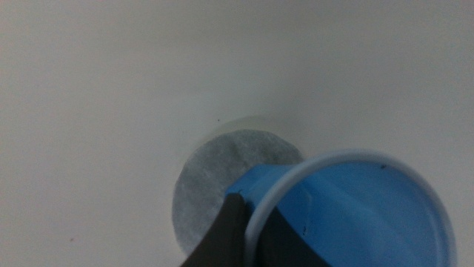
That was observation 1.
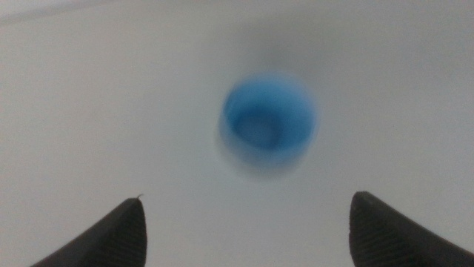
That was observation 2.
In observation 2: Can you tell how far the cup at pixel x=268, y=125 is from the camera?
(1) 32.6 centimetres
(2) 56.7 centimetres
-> (1)
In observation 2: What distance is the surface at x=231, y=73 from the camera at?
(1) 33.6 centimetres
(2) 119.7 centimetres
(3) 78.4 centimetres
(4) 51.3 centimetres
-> (1)
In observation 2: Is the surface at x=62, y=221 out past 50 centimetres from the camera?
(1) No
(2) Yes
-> (1)
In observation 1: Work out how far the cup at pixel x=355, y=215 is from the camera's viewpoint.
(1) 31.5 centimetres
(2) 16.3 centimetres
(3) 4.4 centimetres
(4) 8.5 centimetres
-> (2)
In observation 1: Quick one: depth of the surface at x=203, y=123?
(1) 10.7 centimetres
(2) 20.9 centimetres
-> (2)
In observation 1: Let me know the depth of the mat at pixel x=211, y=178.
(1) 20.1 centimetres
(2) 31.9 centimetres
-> (1)
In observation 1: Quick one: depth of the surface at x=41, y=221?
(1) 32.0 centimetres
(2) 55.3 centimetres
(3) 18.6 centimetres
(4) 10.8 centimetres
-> (3)
